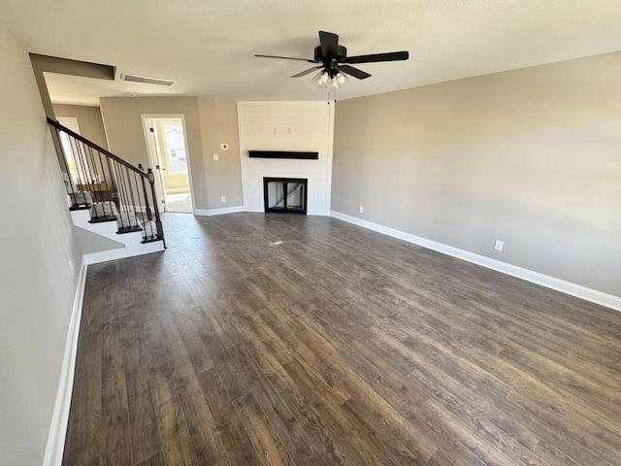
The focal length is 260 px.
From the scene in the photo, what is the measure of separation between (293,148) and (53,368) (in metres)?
5.21

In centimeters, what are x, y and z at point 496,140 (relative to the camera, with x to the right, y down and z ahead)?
(241, -120, 339)

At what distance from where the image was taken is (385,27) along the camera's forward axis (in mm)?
2135

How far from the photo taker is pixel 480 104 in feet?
11.3

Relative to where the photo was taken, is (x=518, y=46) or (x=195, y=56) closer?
(x=518, y=46)

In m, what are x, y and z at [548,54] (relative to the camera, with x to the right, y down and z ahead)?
(2.38, -1.78, 2.61)

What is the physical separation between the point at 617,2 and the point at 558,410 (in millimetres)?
2697

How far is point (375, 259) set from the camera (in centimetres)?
392

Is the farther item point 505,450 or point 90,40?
point 90,40

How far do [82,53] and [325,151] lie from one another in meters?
4.11

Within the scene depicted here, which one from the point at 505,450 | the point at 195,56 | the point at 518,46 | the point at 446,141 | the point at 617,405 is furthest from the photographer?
the point at 446,141

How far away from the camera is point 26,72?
252cm

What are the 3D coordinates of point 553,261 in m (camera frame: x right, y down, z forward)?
(2.93, 0.35, 3.15)

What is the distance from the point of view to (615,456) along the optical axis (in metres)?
1.48

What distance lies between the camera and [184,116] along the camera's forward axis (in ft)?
17.5

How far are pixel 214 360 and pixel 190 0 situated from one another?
2577 millimetres

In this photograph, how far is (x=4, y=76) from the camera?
6.32ft

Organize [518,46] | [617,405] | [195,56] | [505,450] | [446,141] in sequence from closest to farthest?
[505,450] → [617,405] → [518,46] → [195,56] → [446,141]

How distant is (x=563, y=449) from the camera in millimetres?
1505

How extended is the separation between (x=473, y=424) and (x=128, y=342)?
264 cm

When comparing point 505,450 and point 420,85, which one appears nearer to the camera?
point 505,450

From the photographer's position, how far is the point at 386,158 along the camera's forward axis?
15.6 ft

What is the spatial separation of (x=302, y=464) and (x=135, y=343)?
5.49ft
